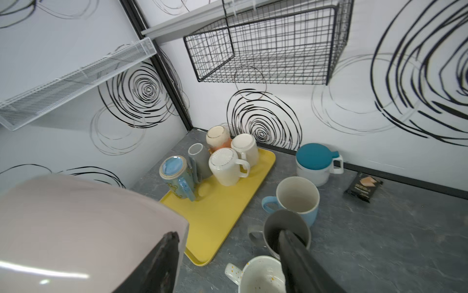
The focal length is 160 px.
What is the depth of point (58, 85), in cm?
47.8
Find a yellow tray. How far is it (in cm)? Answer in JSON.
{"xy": [212, 214], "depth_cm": 47.4}
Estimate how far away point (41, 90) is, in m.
0.454
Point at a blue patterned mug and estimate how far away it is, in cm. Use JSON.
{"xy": [178, 174], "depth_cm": 46.9}
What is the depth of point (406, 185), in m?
0.386
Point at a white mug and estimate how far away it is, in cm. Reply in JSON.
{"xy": [225, 162], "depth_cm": 48.3}
